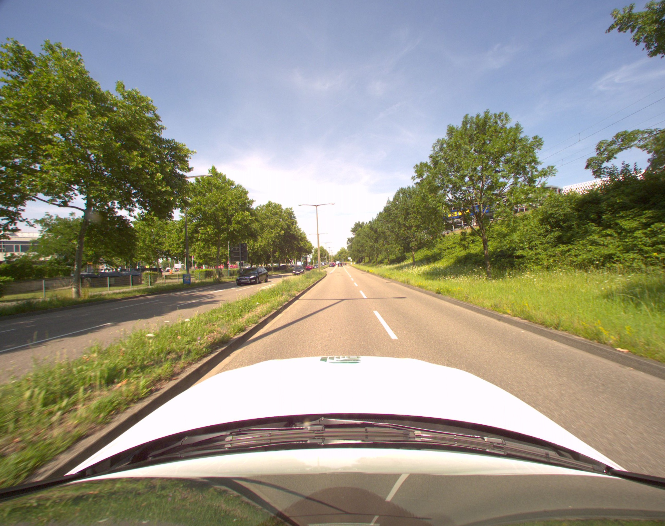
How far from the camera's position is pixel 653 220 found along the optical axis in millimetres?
10446

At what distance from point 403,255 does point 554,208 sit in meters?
30.3

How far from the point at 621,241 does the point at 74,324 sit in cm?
2099

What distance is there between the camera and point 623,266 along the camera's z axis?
964 cm

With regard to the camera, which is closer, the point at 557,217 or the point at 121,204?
the point at 557,217

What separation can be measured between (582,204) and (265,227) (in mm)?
45758

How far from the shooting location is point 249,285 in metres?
21.1

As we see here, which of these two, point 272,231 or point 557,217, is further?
point 272,231

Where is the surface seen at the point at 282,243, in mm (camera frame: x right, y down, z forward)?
(-11219, -3671, 50909)

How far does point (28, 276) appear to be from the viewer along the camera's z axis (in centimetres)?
3210

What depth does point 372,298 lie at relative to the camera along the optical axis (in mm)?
10715

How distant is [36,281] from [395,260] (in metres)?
53.1

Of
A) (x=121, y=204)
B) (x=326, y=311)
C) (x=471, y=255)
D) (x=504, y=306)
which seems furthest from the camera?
(x=471, y=255)

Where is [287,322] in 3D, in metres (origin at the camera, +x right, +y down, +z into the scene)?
(-1.32, 1.61, 6.64)

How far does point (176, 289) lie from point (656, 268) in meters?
26.8

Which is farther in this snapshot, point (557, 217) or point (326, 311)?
point (557, 217)

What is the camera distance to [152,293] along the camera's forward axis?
17114 mm

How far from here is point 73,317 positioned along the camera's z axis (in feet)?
30.9

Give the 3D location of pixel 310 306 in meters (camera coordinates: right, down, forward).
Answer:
(-1.00, 1.62, 9.20)

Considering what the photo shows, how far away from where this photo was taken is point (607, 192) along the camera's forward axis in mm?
13826

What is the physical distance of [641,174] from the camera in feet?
44.3

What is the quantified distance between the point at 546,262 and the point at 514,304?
30.0 ft

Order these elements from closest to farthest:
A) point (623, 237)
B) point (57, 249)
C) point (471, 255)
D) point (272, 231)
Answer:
point (623, 237)
point (471, 255)
point (57, 249)
point (272, 231)
